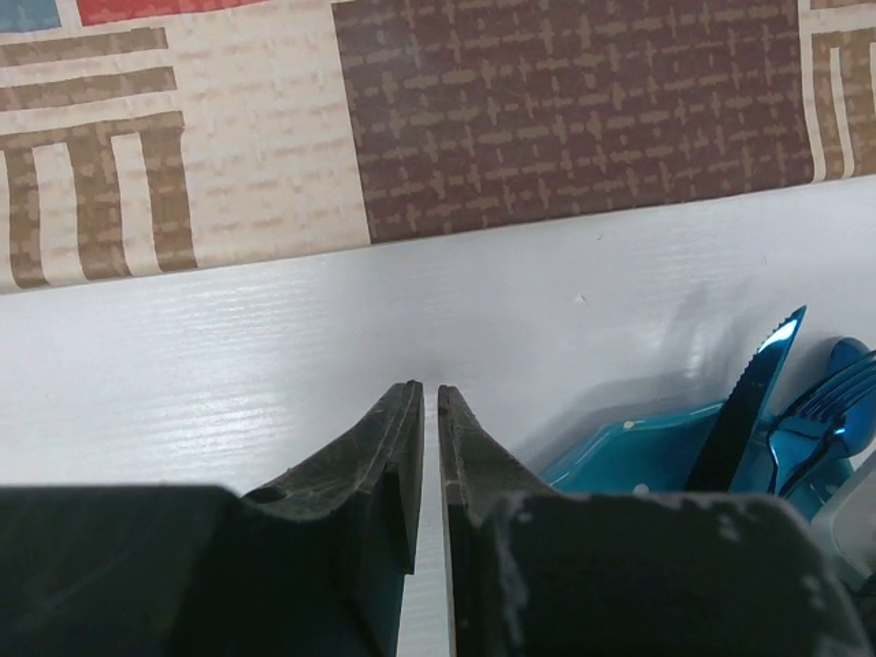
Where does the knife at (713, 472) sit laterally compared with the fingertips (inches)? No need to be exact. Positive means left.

-5

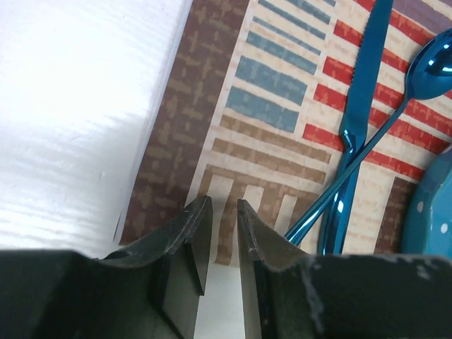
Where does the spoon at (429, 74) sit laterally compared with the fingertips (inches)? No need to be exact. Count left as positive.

-6

